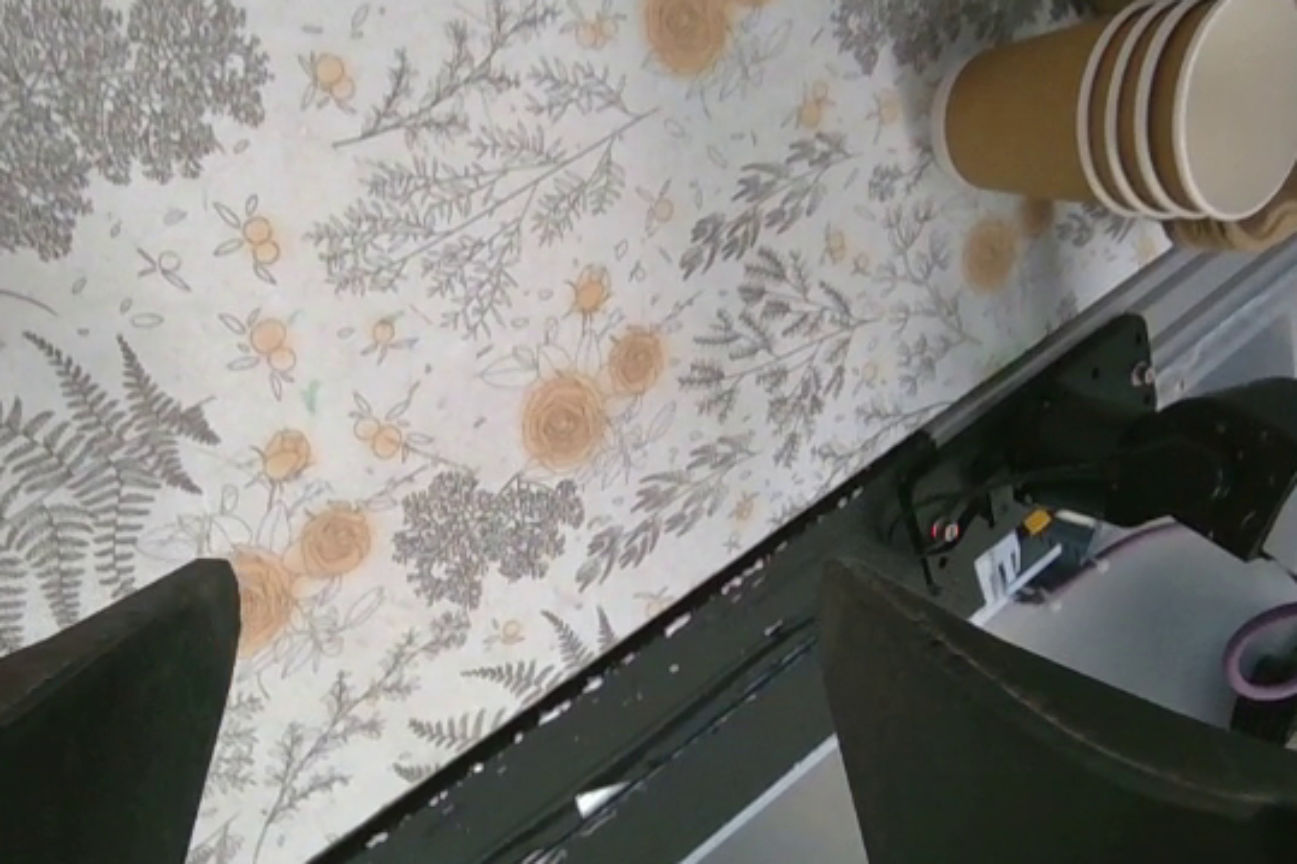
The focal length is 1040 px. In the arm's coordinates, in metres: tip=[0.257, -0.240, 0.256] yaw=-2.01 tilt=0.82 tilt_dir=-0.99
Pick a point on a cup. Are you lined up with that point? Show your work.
Cup: at (1233, 87)
Going straight down, the gripper lands at: (193, 368)
Offset right in the picture: about 0.363 m
Offset up in the picture: about 0.101 m
Picture right, in the arm's axes = (cos(yaw), sin(yaw)) = (cos(-2.01), sin(-2.01)) = (-0.425, -0.905)
Picture up, in the arm's axes = (-sin(yaw), cos(yaw)) = (0.905, -0.425)
Move = offset right * picture right + offset up * picture up = 0.363 * (-0.425, -0.905) + 0.101 * (0.905, -0.425) = (-0.063, -0.371) m
Target = tip + move = (0.257, -0.240) + (-0.063, -0.371) = (0.194, -0.611) m
Length of the move = sqrt((-0.063)^2 + (-0.371)^2) = 0.376 m
Lined up (within 0.02 m)? 0.376 >= 0.02, so no
